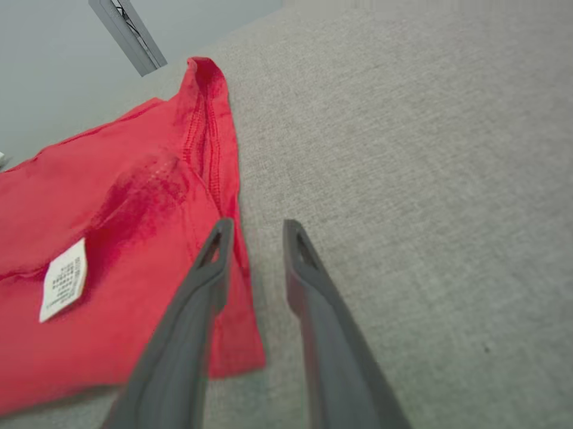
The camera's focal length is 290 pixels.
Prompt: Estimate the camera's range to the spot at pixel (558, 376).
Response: Looking through the camera, the spot at pixel (558, 376) is about 8.1cm away.

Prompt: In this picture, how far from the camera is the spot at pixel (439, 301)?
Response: In this image, the depth of the spot at pixel (439, 301) is roughly 10.0cm.

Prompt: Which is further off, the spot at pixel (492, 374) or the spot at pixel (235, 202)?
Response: Of the two, the spot at pixel (492, 374) and the spot at pixel (235, 202), the farther is the spot at pixel (235, 202).

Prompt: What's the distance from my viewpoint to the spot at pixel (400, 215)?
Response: The picture puts the spot at pixel (400, 215) at a depth of 12.1cm.

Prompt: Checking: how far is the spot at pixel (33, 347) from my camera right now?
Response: The range from the camera to the spot at pixel (33, 347) is 11.8cm.

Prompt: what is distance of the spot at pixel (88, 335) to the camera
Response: The distance between the camera and the spot at pixel (88, 335) comes out to 11.6cm.

